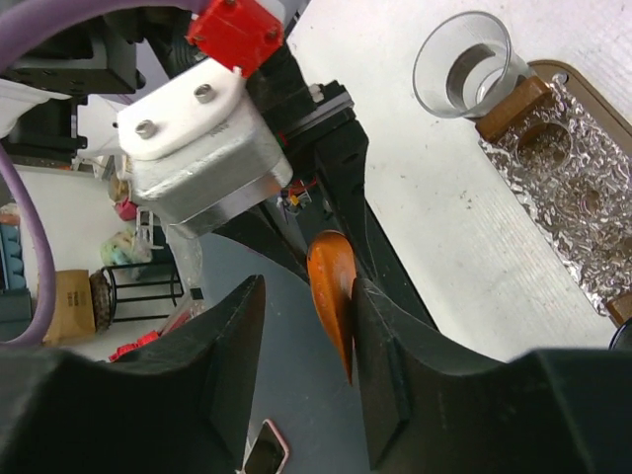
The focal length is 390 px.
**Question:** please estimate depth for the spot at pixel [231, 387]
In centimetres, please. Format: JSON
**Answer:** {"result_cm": 8.7}

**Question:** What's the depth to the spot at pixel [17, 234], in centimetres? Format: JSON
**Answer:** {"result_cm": 228.9}

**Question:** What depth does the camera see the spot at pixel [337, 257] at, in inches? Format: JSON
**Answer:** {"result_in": 5.4}

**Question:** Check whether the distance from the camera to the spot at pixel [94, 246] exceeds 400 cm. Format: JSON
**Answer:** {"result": false}

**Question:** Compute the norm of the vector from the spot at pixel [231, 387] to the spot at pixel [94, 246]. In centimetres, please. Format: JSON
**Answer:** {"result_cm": 265.1}

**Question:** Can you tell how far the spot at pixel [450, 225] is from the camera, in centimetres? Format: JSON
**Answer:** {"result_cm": 46.3}

